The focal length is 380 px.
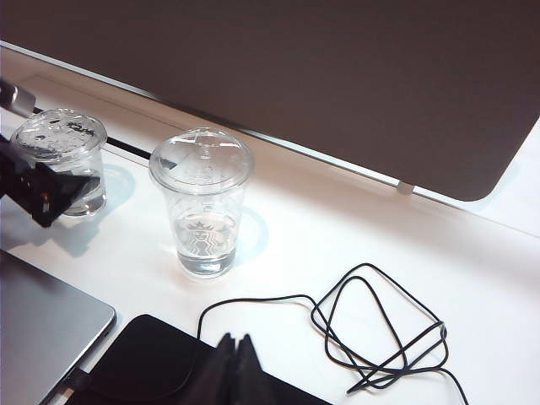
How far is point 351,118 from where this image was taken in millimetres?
521

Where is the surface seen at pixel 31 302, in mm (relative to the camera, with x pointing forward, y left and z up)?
(374, 236, -98)

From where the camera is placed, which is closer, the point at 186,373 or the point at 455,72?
the point at 186,373

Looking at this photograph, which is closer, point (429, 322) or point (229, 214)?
point (229, 214)

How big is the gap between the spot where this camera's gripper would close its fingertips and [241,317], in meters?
0.322

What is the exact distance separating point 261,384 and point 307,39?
1.517 ft

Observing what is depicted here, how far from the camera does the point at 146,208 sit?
50.6cm

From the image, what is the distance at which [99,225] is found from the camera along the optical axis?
478mm

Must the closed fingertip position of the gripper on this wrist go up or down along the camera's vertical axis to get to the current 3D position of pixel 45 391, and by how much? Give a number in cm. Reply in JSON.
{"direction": "down", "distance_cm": 12.1}

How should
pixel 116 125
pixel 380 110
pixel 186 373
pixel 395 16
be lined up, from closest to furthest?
pixel 186 373, pixel 395 16, pixel 380 110, pixel 116 125

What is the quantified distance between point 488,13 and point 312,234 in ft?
0.998

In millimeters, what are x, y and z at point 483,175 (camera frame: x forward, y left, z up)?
(491, -266, 33)

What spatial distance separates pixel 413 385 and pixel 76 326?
1.065ft

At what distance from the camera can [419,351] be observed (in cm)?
39.5

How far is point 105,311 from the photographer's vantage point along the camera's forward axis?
1.231ft

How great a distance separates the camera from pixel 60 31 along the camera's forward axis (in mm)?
666

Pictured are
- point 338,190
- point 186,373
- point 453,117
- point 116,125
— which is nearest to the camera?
point 186,373

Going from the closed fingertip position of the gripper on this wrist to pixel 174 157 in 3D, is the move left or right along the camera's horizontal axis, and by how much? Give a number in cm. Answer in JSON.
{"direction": "left", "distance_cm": 8.5}

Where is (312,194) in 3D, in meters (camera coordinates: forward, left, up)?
(0.556, -0.055, 0.010)

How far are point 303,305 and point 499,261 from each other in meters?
0.269

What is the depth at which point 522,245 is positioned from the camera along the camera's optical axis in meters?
0.520

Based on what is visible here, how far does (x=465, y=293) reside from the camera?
0.454m

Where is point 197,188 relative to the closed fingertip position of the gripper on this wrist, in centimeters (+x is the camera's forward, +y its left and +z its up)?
(24.0, 5.9, 4.8)

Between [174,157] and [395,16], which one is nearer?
[174,157]

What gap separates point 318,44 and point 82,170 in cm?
31.6

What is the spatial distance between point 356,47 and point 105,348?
0.421 m

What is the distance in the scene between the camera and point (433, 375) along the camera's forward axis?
1.244 ft
